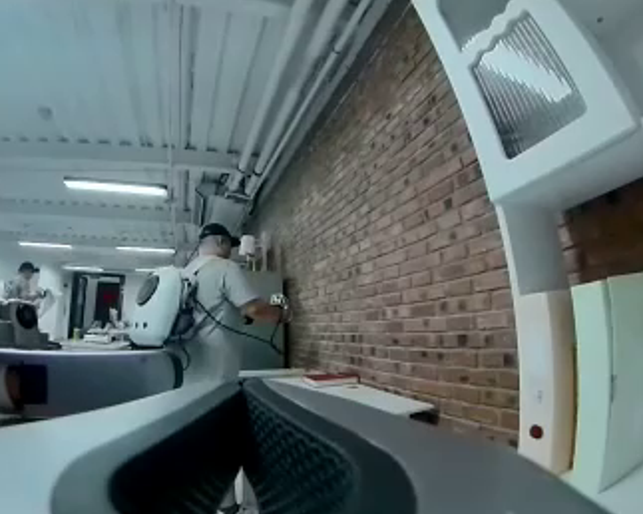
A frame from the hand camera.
1. depth from camera for the spot at (x=436, y=363)
In meters, please. Return JSON.
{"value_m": 1.13}
2. Figure out whether the spot at (x=4, y=36) or the spot at (x=225, y=114) is nearer the camera. Return JSON.
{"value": "spot at (x=4, y=36)"}
3. Next: depth of the spot at (x=128, y=236) minus depth of the spot at (x=182, y=10). In meters, please. Return JSON.
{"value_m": 2.33}
4. Work out which of the spot at (x=405, y=138) and the spot at (x=259, y=130) is closer to the camera. Return JSON.
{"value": "spot at (x=405, y=138)"}
5. Distance between the spot at (x=259, y=130) and the spot at (x=182, y=10) please
In meters, please. Return JSON.
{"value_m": 1.06}
6. Find the real distance, not the image one, between the spot at (x=225, y=114) and the spot at (x=4, y=36). In meters, please. Return JSON.
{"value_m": 2.03}
7. What's the distance between the spot at (x=405, y=138) and the spot at (x=128, y=236), in meters? Return JSON.
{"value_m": 4.04}
